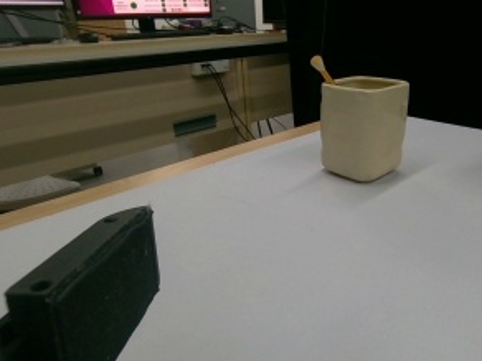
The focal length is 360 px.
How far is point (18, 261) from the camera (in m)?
0.301
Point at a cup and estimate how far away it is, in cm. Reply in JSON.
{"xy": [363, 101], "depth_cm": 37.3}
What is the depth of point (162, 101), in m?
1.458
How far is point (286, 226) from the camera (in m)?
0.339
